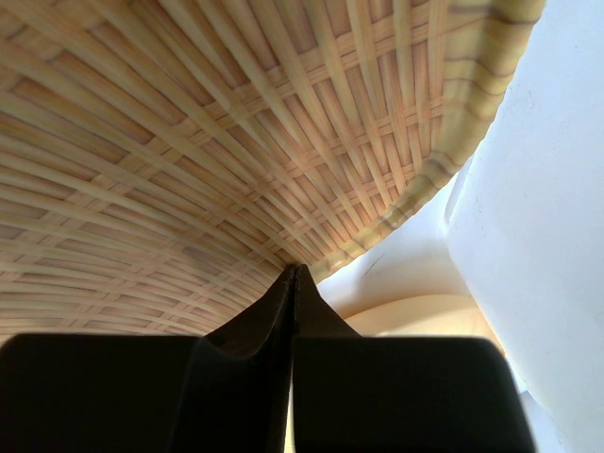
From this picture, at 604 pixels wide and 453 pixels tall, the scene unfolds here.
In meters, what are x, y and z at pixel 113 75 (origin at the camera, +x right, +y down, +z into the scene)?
(-0.040, -0.030, 0.075)

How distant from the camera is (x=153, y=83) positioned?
7.9 cm

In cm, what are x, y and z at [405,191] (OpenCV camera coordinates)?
(3.8, -1.3, 14.7)

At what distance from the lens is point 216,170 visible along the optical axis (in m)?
0.105

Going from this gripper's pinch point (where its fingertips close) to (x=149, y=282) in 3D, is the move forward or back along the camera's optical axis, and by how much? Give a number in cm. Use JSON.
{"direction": "back", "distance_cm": 1.8}

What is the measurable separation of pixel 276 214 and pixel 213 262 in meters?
0.031

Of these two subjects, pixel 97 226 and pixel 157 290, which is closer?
pixel 97 226

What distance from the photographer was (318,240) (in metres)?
0.149

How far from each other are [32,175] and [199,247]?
5.4 cm

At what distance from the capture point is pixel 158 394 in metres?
0.031

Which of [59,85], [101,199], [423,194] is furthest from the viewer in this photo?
[423,194]

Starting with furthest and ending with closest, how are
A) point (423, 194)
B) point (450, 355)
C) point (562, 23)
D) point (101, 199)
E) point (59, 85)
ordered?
point (423, 194) → point (562, 23) → point (101, 199) → point (59, 85) → point (450, 355)

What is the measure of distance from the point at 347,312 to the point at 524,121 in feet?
0.396

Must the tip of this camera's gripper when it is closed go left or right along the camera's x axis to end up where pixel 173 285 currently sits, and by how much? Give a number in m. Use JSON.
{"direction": "left", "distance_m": 0.045}

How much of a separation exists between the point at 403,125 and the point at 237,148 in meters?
0.056

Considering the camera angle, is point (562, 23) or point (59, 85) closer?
point (59, 85)

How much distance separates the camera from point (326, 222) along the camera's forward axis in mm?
142

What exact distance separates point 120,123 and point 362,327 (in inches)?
6.23

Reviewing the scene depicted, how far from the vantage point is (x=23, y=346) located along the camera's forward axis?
0.110 ft

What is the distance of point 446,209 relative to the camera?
6.61 inches

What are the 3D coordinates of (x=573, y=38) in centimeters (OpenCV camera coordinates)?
(8.9, -6.3, 12.4)

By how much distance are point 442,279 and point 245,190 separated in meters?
0.140

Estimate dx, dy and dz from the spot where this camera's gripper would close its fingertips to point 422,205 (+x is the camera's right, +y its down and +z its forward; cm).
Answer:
(5.3, -2.7, 0.7)

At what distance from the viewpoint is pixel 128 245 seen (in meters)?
0.114

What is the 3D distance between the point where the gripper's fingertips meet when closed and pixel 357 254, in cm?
2.9

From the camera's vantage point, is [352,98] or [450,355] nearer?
[450,355]

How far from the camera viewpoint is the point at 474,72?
11.4cm
